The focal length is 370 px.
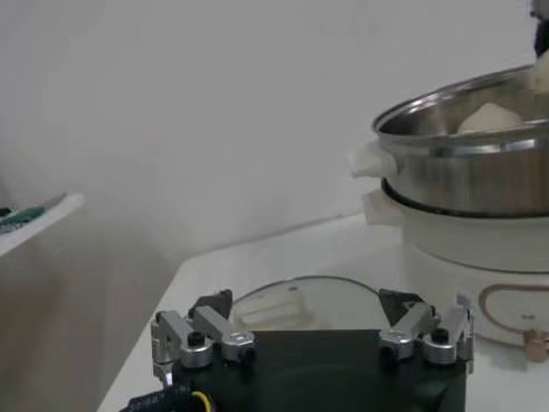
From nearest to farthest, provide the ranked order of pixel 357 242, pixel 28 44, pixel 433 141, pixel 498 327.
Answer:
pixel 433 141
pixel 498 327
pixel 357 242
pixel 28 44

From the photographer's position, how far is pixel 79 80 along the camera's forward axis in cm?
70.2

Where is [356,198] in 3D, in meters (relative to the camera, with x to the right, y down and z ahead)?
(0.167, -0.015, 0.743)

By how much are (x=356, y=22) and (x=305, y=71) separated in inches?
4.56

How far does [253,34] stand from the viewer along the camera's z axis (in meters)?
0.648

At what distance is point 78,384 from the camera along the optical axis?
967 mm

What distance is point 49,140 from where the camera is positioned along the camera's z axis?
2.455 ft

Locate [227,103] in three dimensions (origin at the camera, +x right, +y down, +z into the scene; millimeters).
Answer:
(-88, -192, 695)

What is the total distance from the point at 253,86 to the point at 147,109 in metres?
0.210

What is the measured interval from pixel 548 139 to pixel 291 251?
47.5cm

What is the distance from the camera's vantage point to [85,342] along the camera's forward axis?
91.6 cm

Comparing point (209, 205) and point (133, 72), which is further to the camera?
point (209, 205)

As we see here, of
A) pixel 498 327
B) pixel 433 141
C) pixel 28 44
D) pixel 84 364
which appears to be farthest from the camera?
pixel 84 364

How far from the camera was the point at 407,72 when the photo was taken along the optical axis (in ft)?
2.135

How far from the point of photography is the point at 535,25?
0.608 metres

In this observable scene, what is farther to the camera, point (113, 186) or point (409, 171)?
point (113, 186)

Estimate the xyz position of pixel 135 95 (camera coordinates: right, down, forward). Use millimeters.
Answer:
(-262, -208, 704)

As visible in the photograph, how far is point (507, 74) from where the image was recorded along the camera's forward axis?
18.81 inches

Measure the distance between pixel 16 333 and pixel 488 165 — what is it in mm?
1086

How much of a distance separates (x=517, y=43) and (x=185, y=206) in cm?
68.8

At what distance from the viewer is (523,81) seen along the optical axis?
0.469 meters

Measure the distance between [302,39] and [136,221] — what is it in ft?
1.621

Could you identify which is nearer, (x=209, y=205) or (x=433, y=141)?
(x=433, y=141)
